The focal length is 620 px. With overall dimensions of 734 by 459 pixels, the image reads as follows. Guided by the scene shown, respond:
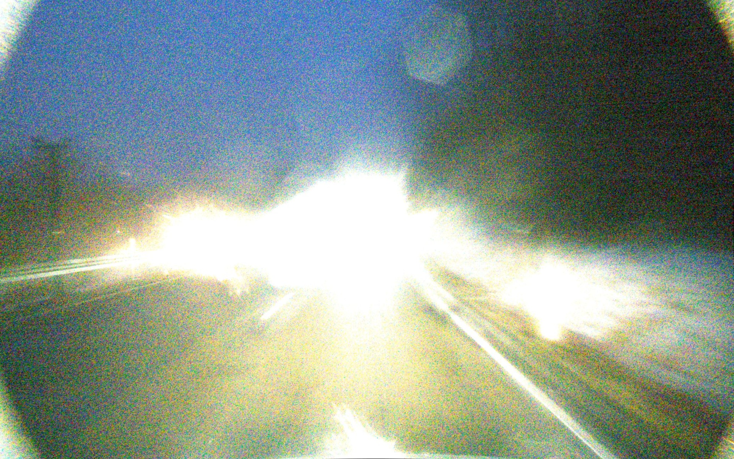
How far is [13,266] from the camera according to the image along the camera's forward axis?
11.1m

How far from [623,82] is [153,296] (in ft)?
40.2

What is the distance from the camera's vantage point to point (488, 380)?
6.46 m

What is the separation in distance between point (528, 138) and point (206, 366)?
20.5 meters

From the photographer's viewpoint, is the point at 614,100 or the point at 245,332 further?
the point at 614,100

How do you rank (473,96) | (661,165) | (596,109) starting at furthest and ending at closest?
(473,96), (596,109), (661,165)

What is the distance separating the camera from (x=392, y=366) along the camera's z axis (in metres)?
7.01

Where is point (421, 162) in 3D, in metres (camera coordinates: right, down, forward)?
(4.85, -6.02, 61.94)

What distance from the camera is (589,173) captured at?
1754 centimetres

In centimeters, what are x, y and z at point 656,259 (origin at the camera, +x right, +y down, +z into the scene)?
(487, 54, 1059)

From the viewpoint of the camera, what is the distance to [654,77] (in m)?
13.6

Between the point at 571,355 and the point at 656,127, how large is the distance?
9.85 meters

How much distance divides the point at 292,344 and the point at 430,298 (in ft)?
20.5

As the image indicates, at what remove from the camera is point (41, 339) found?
8266mm

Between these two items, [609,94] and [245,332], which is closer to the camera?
[245,332]

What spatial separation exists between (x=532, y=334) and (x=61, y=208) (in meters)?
17.0

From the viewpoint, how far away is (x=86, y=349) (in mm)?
7641

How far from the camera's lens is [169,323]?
974cm

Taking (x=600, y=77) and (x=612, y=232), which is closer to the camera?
(x=612, y=232)

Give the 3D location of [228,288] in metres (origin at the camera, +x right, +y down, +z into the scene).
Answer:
(-3.52, 1.47, 15.01)

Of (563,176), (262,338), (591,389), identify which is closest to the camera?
(591,389)

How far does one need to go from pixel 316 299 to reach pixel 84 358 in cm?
664

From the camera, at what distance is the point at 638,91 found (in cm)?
1382
